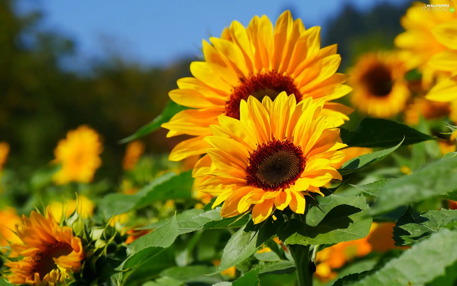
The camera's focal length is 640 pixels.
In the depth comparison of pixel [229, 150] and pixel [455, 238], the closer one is pixel [455, 238].
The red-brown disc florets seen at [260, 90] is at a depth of fifty-four centimetres.
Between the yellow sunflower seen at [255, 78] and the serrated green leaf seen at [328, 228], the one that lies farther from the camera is the yellow sunflower.
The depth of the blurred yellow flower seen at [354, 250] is eighty-one centimetres.
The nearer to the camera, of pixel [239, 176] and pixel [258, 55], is pixel [239, 176].
